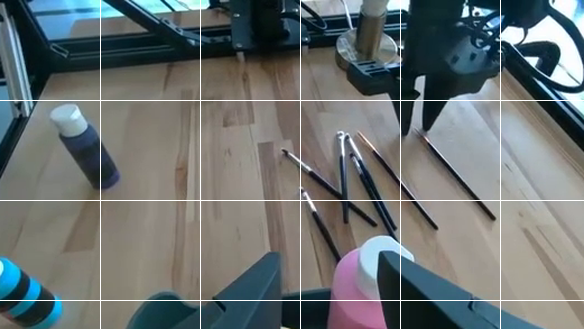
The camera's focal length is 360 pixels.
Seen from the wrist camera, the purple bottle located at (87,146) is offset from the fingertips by 237 mm to the left.
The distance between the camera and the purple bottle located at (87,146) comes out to 380 mm.
